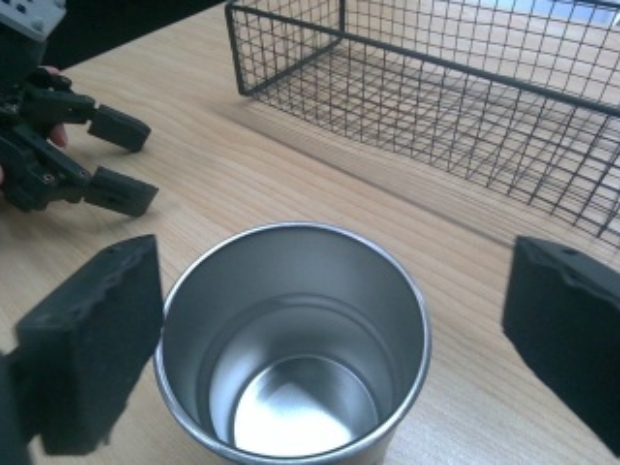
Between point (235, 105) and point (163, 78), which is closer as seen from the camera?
point (235, 105)

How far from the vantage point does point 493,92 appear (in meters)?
0.360

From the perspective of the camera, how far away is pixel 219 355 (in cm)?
16.3

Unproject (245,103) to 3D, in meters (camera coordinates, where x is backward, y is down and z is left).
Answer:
(-0.375, -0.115, 0.058)

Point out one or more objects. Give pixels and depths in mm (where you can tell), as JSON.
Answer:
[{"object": "wire basket", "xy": [514, 107]}, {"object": "steel cup", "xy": [293, 340], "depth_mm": 184}]

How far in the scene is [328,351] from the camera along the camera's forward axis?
7.34 inches

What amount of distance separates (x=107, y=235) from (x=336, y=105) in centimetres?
21.0

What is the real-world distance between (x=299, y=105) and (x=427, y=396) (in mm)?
260

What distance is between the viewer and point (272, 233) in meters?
0.150

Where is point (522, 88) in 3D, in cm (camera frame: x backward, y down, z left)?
(-20.9, -7.1, -10.4)

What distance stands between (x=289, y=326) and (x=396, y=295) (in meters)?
0.057

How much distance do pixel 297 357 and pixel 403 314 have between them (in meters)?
0.070

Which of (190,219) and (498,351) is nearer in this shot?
(498,351)

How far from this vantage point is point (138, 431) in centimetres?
18.2

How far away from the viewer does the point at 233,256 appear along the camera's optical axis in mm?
149

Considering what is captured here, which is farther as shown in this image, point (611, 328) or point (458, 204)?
point (458, 204)

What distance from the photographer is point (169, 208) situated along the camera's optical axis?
11.16 inches

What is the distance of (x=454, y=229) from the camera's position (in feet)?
0.833
